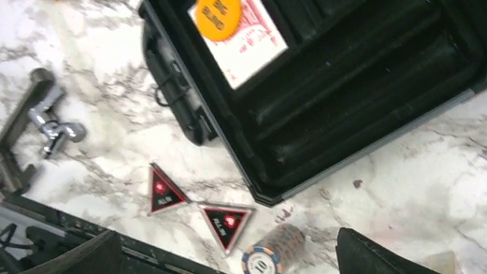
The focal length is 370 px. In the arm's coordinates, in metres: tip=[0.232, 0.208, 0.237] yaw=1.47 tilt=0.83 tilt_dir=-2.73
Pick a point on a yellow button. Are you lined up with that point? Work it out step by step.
Yellow button: pixel (218, 14)
Going straight down, the gripper lands at: (351, 172)
Offset right in the image ≈ -0.117 m
Offset up in the image ≈ 0.148 m
Image right, in the arm's axes = (cos(yaw), sin(yaw)) = (cos(1.47), sin(1.47)) = (0.101, 0.995)
Image up, in the arm's axes = (-sin(yaw), cos(yaw)) = (-0.995, 0.101)
Move = offset right × image right + offset up × image up = -0.117 × (0.101, 0.995) + 0.148 × (-0.995, 0.101) = (-0.159, -0.101) m
New position = tip + move = (0.232, 0.208) + (-0.159, -0.101) = (0.073, 0.107) m
Length of the move = √((-0.159)² + (-0.101)²) = 0.188 m
Lined up (within 0.02 m)? 0.188 ≥ 0.02, so no
